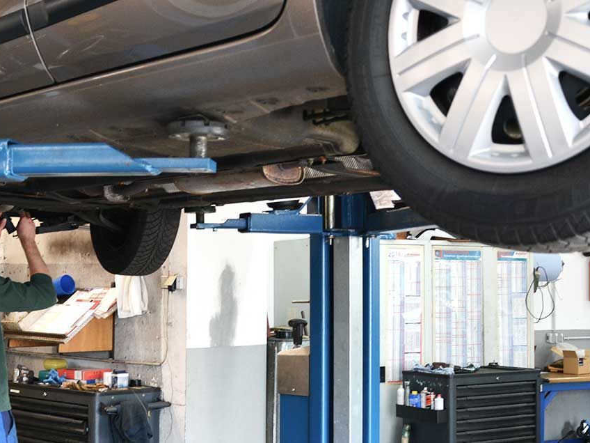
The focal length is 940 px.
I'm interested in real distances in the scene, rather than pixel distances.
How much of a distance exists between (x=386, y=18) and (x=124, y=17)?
50cm

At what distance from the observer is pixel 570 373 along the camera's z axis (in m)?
7.99

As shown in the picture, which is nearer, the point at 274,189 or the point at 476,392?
the point at 274,189

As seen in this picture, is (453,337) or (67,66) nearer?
(67,66)

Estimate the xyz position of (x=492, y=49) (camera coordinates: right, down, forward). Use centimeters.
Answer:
(28, -24, 138)

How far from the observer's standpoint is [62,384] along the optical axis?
5.93 metres

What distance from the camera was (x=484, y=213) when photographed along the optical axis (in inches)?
55.1

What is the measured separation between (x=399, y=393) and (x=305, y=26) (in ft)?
18.4

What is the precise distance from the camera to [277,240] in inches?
349

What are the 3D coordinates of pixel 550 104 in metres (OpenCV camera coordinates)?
(0.34, -0.16, 1.33)

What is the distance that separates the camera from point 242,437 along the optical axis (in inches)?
252

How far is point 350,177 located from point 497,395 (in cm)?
443

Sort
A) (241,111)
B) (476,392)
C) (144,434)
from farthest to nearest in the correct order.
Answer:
(476,392)
(144,434)
(241,111)

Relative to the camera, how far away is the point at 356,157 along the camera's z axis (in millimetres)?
2380

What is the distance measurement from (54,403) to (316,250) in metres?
2.41

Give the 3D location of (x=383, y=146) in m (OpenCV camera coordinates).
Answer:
(0.14, -0.12, 1.49)

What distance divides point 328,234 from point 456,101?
112 inches

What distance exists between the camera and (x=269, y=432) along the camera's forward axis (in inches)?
256

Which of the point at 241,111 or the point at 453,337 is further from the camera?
the point at 453,337

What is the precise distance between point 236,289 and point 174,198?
10.6ft

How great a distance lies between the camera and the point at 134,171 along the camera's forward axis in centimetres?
169

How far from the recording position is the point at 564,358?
811 centimetres

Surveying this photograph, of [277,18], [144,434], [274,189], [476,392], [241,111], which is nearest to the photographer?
[277,18]
